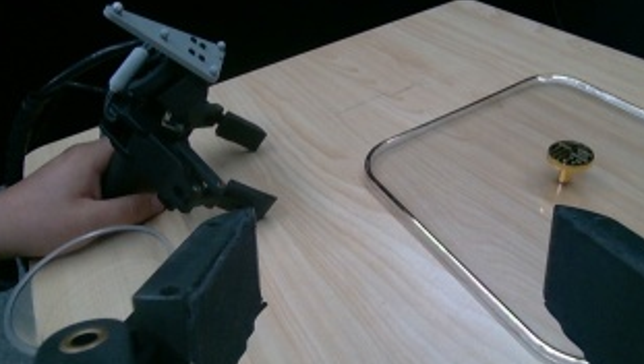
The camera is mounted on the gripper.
(1) distance camera point [502, 46]
Solution: Looks like 526 mm.
(2) what's the real distance point [582, 232] to point [502, 46]
Solution: Estimated: 507 mm.
(3) Point [160, 92] is less than 800 mm from camera, true? (yes/no)
Solution: Yes.
(4) Which is the more faraway one, point [582, 232] or point [77, 238]?
Solution: point [77, 238]
(5) Quick one: point [203, 321] nearer the lens than point [69, 216]? (yes/no)
Solution: Yes.
(6) From the camera, how far is point [334, 191]?
Solution: Roughly 372 mm.
(7) Now find how far point [203, 321] is from point [69, 216].
Solution: Close to 317 mm.
